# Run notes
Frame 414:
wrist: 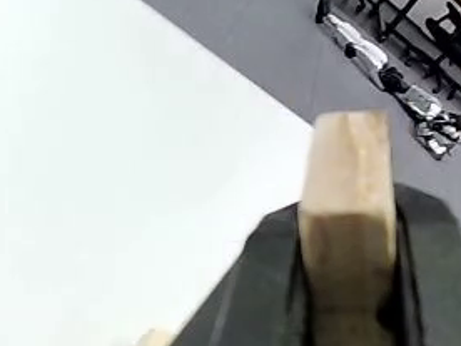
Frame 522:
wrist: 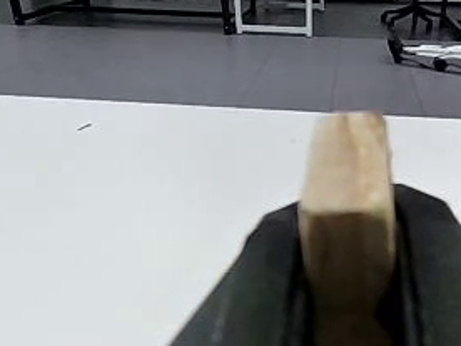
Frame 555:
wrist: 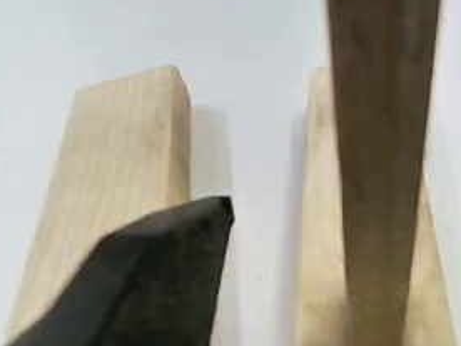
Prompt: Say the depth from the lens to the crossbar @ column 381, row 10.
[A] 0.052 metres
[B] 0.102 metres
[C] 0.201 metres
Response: A

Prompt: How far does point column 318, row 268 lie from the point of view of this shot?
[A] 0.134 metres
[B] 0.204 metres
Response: A

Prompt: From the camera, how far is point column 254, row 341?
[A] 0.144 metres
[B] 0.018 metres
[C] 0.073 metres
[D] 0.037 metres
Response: A

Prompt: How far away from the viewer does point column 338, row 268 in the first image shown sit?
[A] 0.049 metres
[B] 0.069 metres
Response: B

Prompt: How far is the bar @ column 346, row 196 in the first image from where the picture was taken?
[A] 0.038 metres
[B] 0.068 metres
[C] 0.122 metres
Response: B

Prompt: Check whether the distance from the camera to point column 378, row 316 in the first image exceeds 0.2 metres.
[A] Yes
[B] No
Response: B

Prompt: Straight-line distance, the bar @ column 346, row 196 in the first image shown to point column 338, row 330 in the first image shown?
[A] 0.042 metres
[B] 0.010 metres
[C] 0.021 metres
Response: C

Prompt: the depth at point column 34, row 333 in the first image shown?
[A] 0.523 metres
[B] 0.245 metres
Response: B

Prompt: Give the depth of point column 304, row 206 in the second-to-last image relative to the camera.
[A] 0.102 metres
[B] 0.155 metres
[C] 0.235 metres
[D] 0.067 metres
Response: D

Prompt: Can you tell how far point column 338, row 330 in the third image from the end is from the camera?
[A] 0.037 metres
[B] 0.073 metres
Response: B

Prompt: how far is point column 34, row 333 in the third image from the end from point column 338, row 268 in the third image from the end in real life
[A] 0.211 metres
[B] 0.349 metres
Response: A

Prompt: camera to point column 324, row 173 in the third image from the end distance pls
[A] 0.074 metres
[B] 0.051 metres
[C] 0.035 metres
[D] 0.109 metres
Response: A

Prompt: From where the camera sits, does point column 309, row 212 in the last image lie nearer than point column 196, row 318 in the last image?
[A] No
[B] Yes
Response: A

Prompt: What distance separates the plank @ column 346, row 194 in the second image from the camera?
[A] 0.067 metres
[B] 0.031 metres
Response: A

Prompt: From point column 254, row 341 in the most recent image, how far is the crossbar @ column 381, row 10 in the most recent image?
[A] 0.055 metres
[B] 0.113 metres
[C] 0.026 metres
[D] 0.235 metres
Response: B

